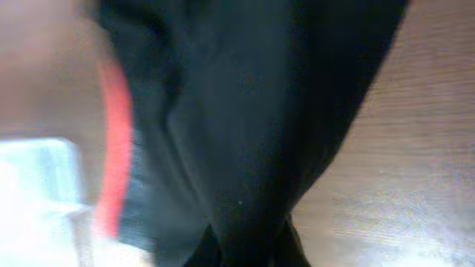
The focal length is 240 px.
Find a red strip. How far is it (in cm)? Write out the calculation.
Position in the image: (117, 104)
Edges: (113, 236), (116, 65)
Size in pixels = √((116 - 113)² + (236 - 65)²) = 171 px
Actual size ≈ 15.7 cm
Depth = focal length · actual size / size in pixels = 240 · 15.7 / 171 = 22.0 cm
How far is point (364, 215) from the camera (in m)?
0.14
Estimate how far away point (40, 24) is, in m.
0.23
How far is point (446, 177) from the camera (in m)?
0.12
